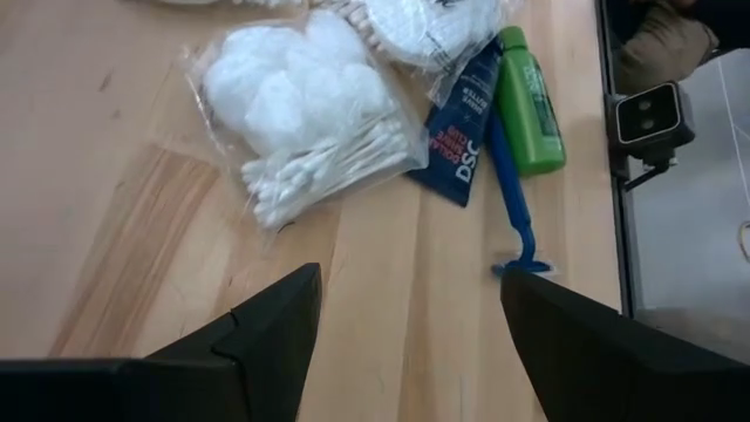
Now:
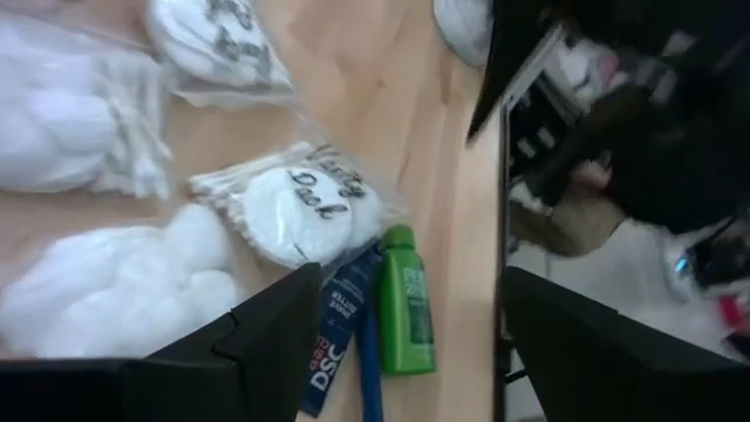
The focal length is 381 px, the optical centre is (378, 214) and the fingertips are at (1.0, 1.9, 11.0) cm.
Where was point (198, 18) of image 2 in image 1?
out of view
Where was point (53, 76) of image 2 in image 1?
out of view
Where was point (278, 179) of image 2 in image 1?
out of view
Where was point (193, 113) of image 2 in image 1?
out of view
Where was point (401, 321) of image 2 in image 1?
[528, 116]
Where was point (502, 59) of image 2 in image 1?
out of view
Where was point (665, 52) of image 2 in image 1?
out of view
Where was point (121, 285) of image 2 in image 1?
[293, 68]
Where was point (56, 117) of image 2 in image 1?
out of view
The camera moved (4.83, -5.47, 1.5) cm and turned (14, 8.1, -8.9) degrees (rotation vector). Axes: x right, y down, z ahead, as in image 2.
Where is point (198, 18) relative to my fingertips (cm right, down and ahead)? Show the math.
In image 1: out of view, so can't triangulate
Depth by eye ≈ 20.3 cm
Right of the camera ≈ -9.7 cm
Down from the camera ≈ -10.6 cm
Offset = (right, down, depth) − fingertips = (-9.7, -10.6, 20.3) − (1.0, 1.9, 11.0) = (-10.7, -12.5, 9.3) cm
Between the fingers? no
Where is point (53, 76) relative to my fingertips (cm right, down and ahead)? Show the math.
In image 1: out of view, so can't triangulate
Depth by eye ≈ 15.5 cm
Right of the camera ≈ -13.4 cm
Down from the camera ≈ -5.7 cm
Offset = (right, down, depth) − fingertips = (-13.4, -5.7, 15.5) − (1.0, 1.9, 11.0) = (-14.4, -7.6, 4.5) cm
Between the fingers? no
